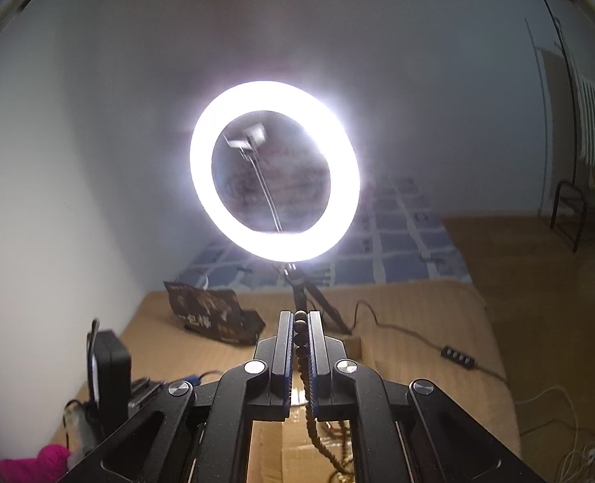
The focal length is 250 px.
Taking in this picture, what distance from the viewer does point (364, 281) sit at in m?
0.632

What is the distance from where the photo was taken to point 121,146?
64.1 centimetres

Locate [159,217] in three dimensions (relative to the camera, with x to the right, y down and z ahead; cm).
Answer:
(-52.2, -9.8, 83.1)

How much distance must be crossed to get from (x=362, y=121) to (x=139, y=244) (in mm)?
1353

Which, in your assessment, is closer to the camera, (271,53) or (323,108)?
(323,108)

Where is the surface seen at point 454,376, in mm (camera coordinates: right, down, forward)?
(272, 229, 314)

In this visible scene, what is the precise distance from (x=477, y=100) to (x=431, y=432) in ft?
5.838

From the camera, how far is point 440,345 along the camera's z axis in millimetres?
385

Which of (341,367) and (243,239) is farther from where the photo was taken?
(243,239)

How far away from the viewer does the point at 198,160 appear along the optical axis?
0.345 meters

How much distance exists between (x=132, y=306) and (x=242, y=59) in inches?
59.64

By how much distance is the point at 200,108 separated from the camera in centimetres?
104.9

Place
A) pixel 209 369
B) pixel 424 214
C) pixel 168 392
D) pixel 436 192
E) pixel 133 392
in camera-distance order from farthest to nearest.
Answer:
1. pixel 436 192
2. pixel 424 214
3. pixel 209 369
4. pixel 133 392
5. pixel 168 392

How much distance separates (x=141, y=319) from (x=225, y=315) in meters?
0.389

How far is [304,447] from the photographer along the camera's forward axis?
27.3 centimetres

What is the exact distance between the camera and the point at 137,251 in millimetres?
719

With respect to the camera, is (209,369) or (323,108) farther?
(209,369)

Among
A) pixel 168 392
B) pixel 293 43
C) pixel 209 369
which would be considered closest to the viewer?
pixel 168 392

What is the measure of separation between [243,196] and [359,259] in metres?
0.476

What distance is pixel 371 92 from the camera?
4.096 feet

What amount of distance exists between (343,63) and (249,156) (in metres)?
1.326

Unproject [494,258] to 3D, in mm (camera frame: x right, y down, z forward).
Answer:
(1061, 75, 1022)

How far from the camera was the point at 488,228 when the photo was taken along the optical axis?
1279mm
